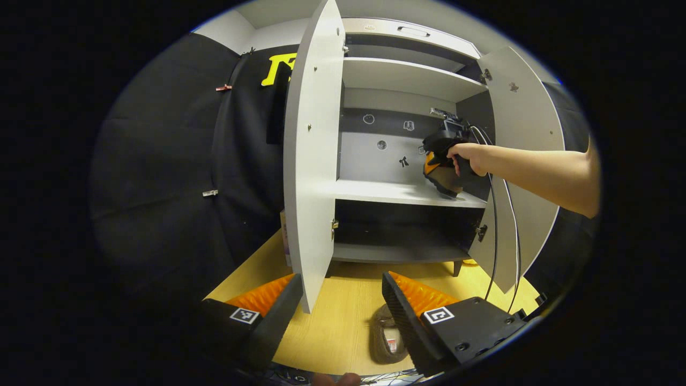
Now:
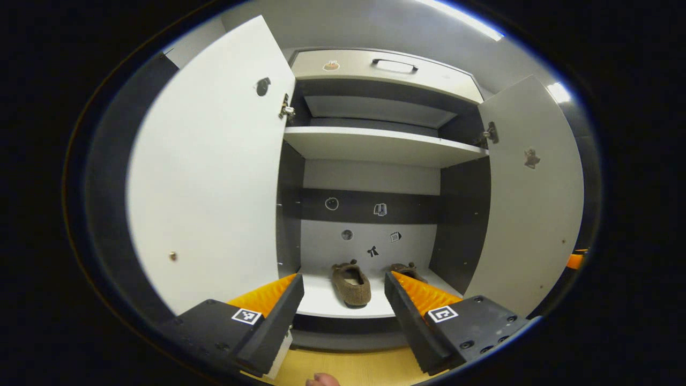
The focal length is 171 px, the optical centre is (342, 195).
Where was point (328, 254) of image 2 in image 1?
[365, 162]
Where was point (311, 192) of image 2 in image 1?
[351, 110]
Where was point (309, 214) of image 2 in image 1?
[349, 127]
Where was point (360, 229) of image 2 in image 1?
[393, 141]
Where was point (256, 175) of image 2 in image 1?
[336, 71]
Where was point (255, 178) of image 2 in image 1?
[335, 73]
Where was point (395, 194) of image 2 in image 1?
[421, 115]
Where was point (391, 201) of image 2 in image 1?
[417, 120]
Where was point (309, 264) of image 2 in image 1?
[349, 170]
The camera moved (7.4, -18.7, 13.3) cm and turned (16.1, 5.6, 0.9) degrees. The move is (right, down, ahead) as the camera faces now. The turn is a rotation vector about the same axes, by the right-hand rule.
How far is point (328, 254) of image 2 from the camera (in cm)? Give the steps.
Same point in image 1: (365, 162)
Lens distortion: too large to triangulate
Depth ~ 55.4 cm
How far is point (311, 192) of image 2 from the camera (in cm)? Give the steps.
Same point in image 1: (351, 110)
Lens distortion: too large to triangulate
Depth ~ 55.1 cm
